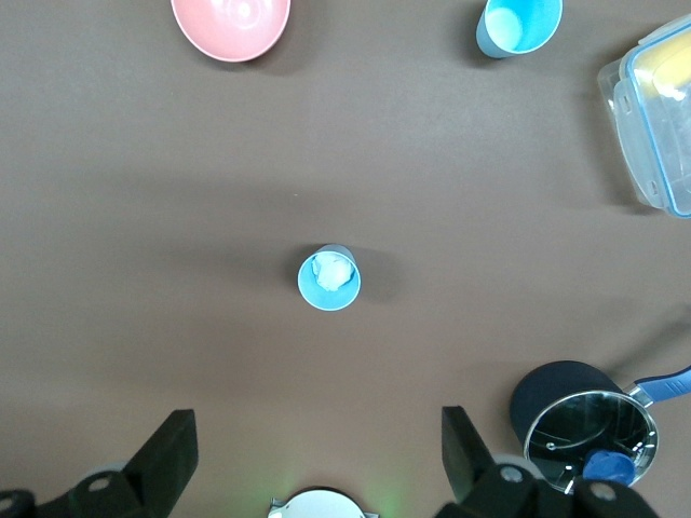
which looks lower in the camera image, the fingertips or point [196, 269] The fingertips
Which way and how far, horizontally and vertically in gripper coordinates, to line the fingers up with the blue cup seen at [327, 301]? Left 1.2 cm, then down 3.8 cm
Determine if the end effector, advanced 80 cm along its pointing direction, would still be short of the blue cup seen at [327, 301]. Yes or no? No
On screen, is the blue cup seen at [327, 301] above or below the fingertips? Above
